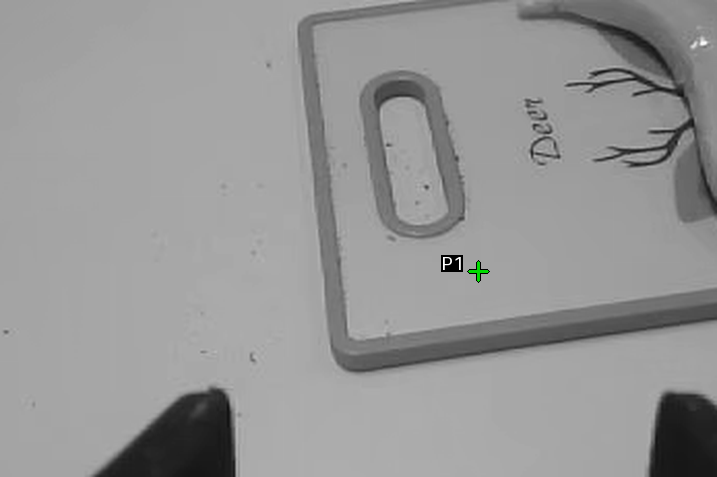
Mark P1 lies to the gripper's right.
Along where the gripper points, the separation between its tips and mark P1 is 0.300 m.
